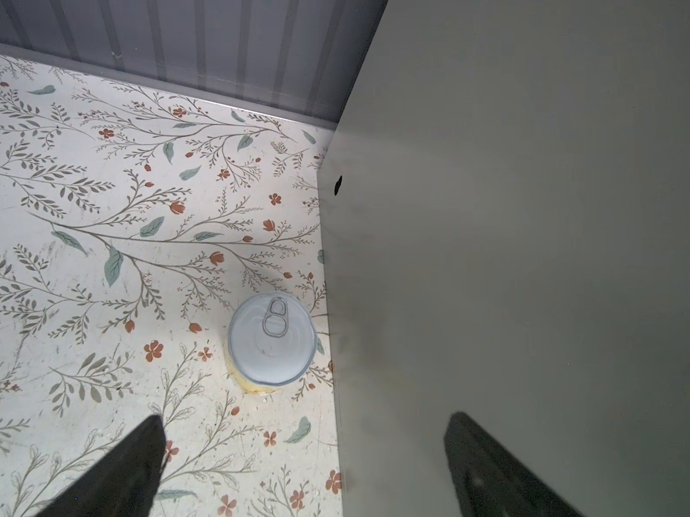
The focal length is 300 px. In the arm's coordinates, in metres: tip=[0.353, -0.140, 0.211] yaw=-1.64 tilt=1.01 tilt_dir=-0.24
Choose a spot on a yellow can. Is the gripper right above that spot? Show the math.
Yellow can: at (271, 345)
Spot straight below the gripper: (245, 441)
Gap right in the image: about 0.011 m
Gap up in the image: about 0.063 m
Image right, in the arm's axes = (cos(yaw), sin(yaw)) = (cos(-1.64), sin(-1.64)) = (-0.069, -0.998)
Image up, in the arm's axes = (-sin(yaw), cos(yaw)) = (0.998, -0.069)
Move = gap right * image right + gap up * image up = 0.011 * (-0.069, -0.998) + 0.063 * (0.998, -0.069) = (0.062, -0.015) m
Goal = tip + move = (0.353, -0.140) + (0.062, -0.015) = (0.415, -0.155) m
Distance to move = sqrt(0.062^2 + (-0.015)^2) = 0.064 m
Lined up (within 0.02 m)? 0.064 >= 0.02, so no
